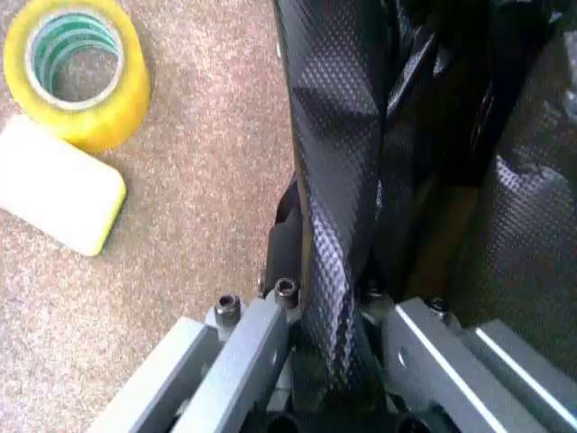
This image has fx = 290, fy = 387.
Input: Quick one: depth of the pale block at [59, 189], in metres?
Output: Around 0.292 m.
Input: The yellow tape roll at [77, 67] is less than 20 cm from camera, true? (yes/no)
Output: No.
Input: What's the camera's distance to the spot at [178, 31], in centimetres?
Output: Around 36.9 cm.
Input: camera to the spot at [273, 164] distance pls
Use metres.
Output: Around 0.370 m.
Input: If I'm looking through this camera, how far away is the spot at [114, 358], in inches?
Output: Around 11.7 in.
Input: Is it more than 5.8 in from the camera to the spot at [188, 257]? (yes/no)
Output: Yes.
